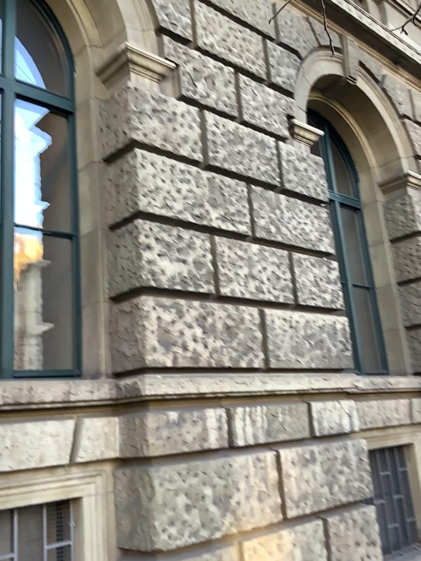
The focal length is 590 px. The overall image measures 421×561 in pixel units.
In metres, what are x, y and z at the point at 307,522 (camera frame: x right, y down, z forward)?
(0.68, 1.70, 4.18)

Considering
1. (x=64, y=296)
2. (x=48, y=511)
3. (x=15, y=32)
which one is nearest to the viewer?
(x=48, y=511)

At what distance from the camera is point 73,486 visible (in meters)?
3.42

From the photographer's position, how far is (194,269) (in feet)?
13.1

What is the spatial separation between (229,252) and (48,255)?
1.50m

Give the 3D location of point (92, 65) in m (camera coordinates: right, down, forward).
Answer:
(-0.88, -1.61, 4.33)

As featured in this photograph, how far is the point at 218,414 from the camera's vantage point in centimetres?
387

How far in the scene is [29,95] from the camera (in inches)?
163

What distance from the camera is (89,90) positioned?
4293 millimetres

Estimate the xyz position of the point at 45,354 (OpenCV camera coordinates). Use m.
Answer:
(-1.34, 0.60, 4.77)

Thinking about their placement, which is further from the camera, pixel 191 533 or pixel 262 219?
pixel 262 219

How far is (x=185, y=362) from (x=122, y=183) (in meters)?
1.27

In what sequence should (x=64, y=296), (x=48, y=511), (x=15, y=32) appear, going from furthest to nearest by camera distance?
(x=64, y=296) → (x=15, y=32) → (x=48, y=511)

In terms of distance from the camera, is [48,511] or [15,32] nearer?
[48,511]

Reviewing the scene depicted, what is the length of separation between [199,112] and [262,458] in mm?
2569

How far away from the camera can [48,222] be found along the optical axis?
4.63 metres

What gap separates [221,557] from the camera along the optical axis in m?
3.62

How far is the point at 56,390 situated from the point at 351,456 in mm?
2558

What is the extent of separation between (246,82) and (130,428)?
9.90 feet

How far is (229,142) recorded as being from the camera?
460 centimetres

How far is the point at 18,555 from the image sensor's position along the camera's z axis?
327 cm

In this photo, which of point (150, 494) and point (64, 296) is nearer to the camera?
point (150, 494)

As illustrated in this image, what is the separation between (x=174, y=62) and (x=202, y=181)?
955mm
